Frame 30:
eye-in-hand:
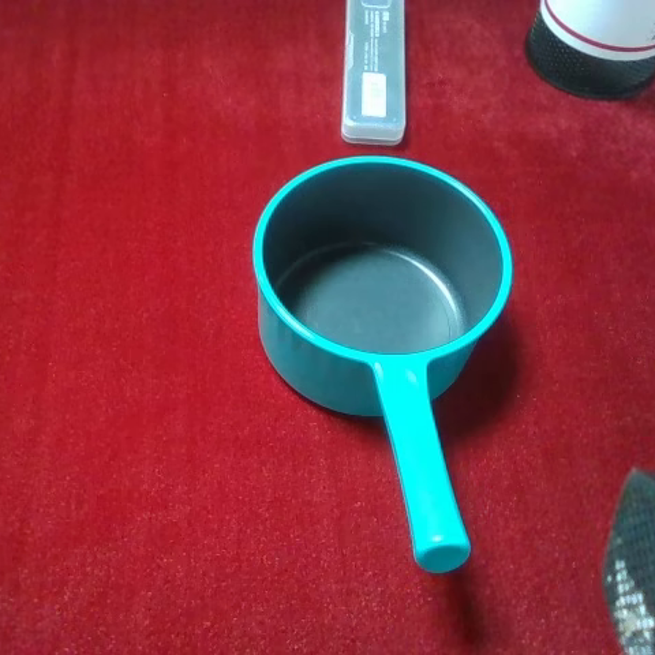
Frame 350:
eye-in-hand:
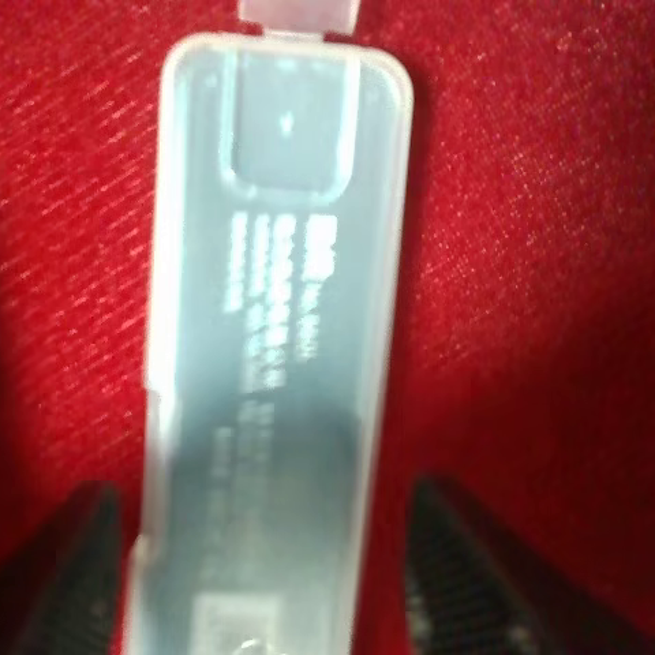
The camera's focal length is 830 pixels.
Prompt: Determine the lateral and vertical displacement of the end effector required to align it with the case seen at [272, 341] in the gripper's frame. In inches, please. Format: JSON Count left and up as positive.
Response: {"left_in": -0.1, "up_in": 1.1}

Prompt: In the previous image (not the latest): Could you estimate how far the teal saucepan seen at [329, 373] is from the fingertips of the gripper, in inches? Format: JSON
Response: {"result_in": 9.2}

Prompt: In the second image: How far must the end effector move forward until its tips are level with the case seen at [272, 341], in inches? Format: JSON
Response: {"result_in": 0.3}

